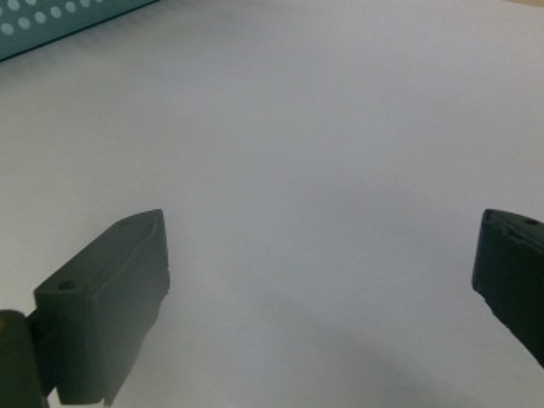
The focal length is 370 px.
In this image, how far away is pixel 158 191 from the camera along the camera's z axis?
0.210 m

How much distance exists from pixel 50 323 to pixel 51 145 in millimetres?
227

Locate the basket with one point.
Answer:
(21,33)

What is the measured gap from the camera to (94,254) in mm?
74

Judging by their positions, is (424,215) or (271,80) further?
(271,80)

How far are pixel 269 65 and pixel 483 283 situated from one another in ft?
0.804

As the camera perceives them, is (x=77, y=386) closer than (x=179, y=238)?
Yes

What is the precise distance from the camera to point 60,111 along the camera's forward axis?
10.98 inches

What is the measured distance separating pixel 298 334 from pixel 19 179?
19.7cm

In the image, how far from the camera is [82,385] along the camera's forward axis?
0.211ft

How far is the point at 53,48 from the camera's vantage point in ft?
1.171

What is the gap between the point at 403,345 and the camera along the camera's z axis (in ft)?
0.454

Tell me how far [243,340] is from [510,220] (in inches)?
4.14

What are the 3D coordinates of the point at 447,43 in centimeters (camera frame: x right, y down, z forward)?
(14.0, -12.8, 28.6)

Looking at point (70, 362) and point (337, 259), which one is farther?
point (337, 259)

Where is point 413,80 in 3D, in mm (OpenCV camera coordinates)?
(100, -87, 256)

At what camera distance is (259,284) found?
0.164 metres

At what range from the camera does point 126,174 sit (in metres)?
0.223
